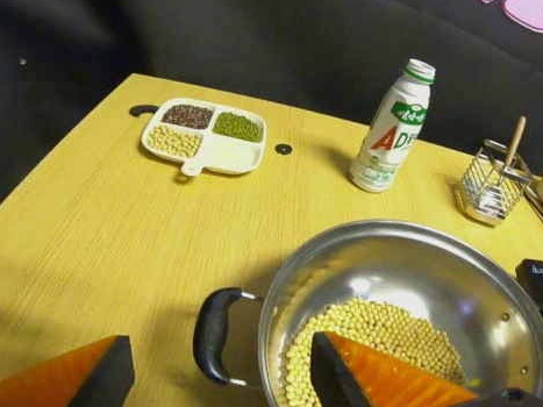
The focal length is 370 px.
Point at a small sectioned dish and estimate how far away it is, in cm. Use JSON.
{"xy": [224, 155], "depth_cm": 47.0}
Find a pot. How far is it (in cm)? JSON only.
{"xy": [394, 262], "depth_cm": 31.2}
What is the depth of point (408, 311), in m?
0.301
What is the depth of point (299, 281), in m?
0.270
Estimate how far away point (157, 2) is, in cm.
59.5
